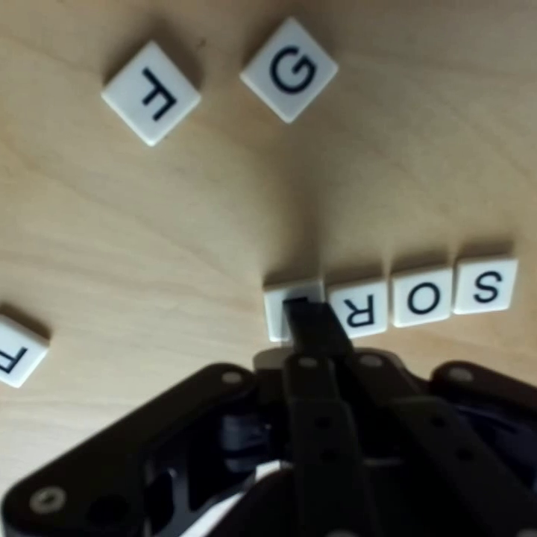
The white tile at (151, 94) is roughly 0.02 metres across.
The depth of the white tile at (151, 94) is 0.14 metres.
